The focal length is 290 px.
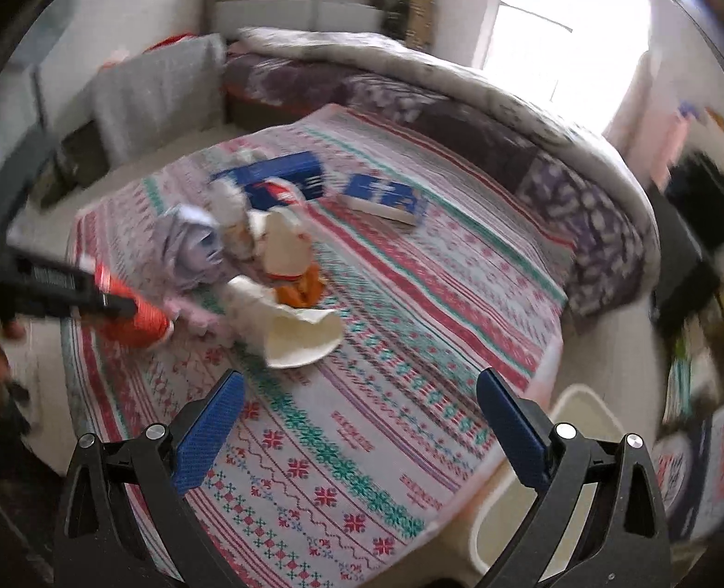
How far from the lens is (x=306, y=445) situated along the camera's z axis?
18.5 centimetres

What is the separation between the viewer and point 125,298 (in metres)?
0.150

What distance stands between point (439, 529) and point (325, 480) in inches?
3.89

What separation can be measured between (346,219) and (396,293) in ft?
0.391

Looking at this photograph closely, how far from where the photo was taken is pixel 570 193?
38.5 centimetres

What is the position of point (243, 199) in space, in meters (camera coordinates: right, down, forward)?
(-0.117, -0.093, 0.253)

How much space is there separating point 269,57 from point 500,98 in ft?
3.263

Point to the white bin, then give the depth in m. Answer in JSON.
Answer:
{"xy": [589, 412], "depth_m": 0.227}

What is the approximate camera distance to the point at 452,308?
10.92 inches

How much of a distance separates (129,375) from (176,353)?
5.7 centimetres

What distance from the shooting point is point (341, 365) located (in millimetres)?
229

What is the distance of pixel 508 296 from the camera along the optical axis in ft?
0.974

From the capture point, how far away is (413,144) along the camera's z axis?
0.501 meters

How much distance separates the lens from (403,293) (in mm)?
279

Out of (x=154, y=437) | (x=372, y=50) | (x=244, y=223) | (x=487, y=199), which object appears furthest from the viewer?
(x=372, y=50)

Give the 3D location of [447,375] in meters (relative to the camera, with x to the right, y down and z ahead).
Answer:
(0.073, 0.069, 0.229)

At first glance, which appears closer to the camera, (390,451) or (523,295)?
(390,451)

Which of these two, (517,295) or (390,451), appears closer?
(390,451)
